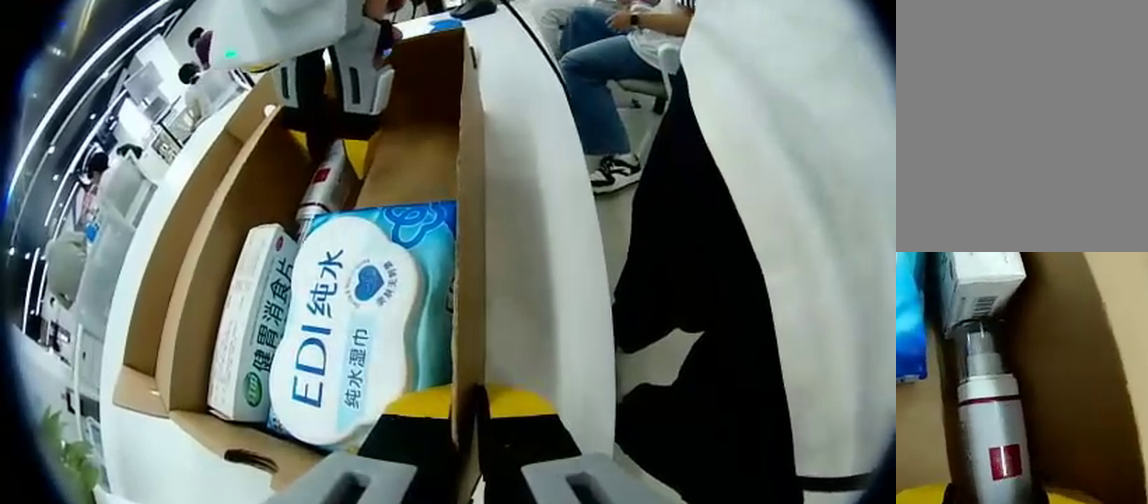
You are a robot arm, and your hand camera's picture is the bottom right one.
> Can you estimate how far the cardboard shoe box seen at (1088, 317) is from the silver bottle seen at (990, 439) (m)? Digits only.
0.067
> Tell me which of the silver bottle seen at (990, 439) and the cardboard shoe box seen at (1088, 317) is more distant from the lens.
silver bottle
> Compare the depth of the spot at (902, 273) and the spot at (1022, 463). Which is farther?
spot at (1022, 463)
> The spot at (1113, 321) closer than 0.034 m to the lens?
no
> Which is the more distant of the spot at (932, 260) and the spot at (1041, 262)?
spot at (932, 260)
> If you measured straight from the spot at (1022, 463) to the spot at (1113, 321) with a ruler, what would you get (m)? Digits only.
0.074
